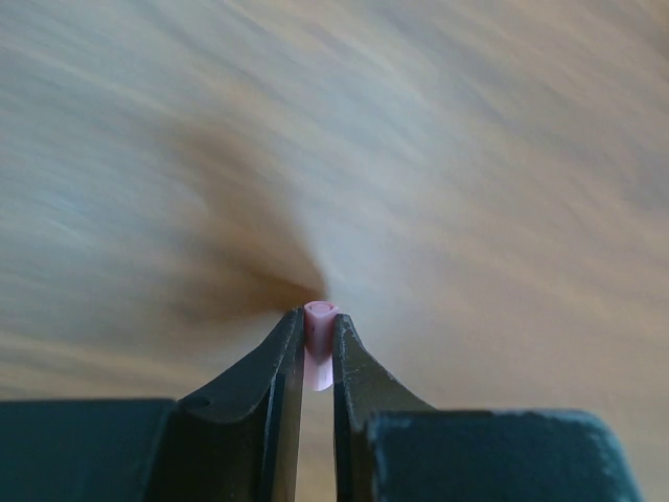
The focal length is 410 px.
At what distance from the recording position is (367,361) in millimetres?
96

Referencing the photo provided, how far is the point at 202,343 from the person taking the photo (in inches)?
5.98

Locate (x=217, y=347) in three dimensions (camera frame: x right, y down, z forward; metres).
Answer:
(-0.047, 0.035, 0.154)

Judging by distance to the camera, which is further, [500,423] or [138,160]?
[138,160]

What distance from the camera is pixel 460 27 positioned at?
138 millimetres

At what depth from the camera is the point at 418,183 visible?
0.15m

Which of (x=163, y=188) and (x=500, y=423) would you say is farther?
(x=163, y=188)

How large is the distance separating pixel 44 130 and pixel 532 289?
19.5 centimetres

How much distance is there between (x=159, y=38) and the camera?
116mm

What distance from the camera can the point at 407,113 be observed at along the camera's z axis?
0.469 feet

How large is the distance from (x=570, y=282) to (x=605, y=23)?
109 millimetres

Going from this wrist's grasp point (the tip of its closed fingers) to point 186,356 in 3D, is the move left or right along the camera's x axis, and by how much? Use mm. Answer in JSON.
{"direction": "left", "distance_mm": 50}

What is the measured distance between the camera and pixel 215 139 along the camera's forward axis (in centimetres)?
12.9

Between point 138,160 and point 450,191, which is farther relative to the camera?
point 450,191

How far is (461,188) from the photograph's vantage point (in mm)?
159

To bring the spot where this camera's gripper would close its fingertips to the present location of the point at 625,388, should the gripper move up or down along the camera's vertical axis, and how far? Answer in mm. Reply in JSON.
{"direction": "down", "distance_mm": 53}

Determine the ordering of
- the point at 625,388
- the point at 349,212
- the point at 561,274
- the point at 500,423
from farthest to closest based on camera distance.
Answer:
1. the point at 625,388
2. the point at 561,274
3. the point at 349,212
4. the point at 500,423

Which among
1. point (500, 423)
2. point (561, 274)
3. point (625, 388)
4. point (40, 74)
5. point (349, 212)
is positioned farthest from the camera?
point (625, 388)

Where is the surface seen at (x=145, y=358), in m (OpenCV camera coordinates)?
(-0.071, 0.038, 0.148)

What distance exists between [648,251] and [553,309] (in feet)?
0.19

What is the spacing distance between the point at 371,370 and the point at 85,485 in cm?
6.7

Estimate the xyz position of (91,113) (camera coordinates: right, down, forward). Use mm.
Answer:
(-73, -41, 118)

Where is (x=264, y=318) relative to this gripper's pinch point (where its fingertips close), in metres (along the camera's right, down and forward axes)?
(-0.021, 0.000, 0.007)

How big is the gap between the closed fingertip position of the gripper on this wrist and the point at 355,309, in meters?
0.02

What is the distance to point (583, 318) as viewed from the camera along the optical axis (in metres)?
0.20

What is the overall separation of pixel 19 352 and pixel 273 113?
0.12 m

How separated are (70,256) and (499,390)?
0.638 ft
